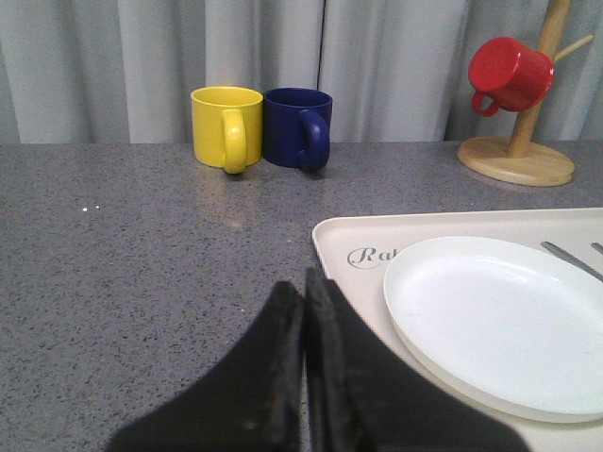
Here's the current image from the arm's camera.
**Measure the straight-line distance from point (121, 327) to point (538, 231). Answer in centimetres.**
About 40.3 centimeters.

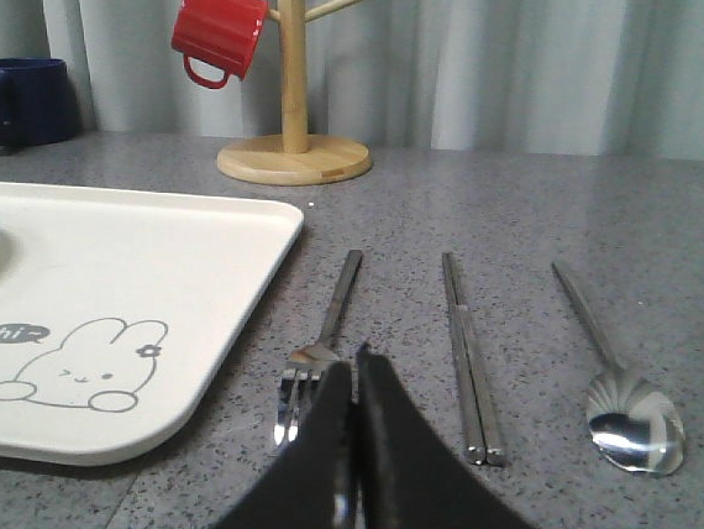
**Measure the straight-line distance from point (457, 485) to point (15, 506). Answer in centimetres.**
About 19.8 centimeters.

